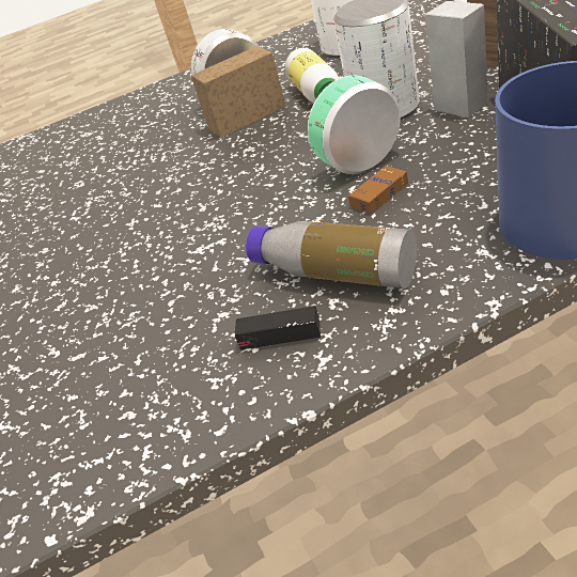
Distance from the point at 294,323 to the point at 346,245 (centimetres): 7.0 cm
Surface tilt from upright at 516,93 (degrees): 0 deg
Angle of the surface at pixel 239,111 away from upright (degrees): 0 deg
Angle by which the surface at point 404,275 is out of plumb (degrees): 0 deg
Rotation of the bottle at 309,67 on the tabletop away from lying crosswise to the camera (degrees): 72 deg
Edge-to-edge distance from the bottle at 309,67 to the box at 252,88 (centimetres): 1.9 cm
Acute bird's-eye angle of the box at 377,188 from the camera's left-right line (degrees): 45 deg
